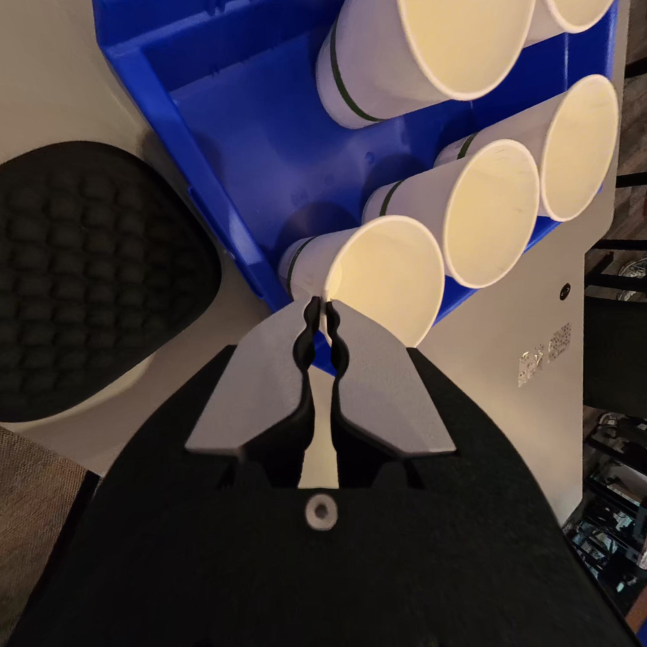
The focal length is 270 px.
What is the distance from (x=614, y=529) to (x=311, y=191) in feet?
19.800

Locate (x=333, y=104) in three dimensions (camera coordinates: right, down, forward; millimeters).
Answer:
(7, -161, 200)

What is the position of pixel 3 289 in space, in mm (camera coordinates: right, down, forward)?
(-181, -19, 153)

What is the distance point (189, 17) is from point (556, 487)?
1.349 meters

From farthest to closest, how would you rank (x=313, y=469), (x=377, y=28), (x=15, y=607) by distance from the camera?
(x=15, y=607), (x=313, y=469), (x=377, y=28)

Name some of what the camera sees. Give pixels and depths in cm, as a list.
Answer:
- blue plastic bin [245,147]: 19.8 cm

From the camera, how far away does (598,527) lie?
12.691 ft

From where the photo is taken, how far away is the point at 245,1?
0.448ft

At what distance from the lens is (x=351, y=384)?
80 millimetres

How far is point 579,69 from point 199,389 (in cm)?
33.4

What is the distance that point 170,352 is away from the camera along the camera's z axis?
0.720 ft

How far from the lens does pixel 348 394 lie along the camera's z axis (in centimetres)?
7.7

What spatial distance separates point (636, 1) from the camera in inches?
53.19

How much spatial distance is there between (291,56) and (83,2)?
11.8 cm

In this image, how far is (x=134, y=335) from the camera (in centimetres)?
18.9

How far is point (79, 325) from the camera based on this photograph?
17.4cm

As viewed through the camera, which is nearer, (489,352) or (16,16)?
(16,16)

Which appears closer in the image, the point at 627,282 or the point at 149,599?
the point at 149,599
